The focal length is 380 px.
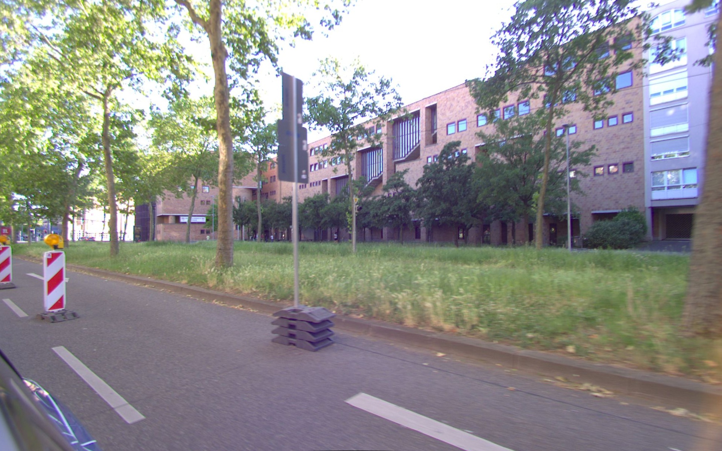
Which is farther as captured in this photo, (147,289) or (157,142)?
(157,142)

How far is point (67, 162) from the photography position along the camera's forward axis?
84.9 ft

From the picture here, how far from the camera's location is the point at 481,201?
90.4ft

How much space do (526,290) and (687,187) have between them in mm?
35048

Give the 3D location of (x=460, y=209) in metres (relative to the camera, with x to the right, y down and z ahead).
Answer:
(8.55, -1.15, 30.60)

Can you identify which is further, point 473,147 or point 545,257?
point 473,147

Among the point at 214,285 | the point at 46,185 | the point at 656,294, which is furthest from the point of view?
the point at 46,185

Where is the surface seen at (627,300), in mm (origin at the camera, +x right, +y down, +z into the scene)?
(3899, 1069, 5387)

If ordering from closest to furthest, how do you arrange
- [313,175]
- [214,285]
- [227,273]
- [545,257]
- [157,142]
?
[214,285] < [227,273] < [545,257] < [157,142] < [313,175]

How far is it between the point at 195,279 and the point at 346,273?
14.1ft

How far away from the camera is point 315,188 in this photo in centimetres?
7872

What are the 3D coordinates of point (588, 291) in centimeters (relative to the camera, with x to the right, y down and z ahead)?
(379, 107, 610)

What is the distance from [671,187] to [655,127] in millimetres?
5190

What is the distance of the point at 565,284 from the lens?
6424 mm

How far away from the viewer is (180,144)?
4097cm

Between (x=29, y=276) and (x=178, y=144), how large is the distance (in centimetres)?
2802

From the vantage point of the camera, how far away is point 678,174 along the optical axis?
31.3 metres

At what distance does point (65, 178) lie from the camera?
79.2 ft

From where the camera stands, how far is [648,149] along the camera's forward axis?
3287 centimetres

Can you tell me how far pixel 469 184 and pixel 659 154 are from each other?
16.1 metres

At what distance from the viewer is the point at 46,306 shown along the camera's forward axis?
322 inches

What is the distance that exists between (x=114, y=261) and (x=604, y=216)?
4257 cm

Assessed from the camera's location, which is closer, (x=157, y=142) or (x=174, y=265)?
(x=174, y=265)
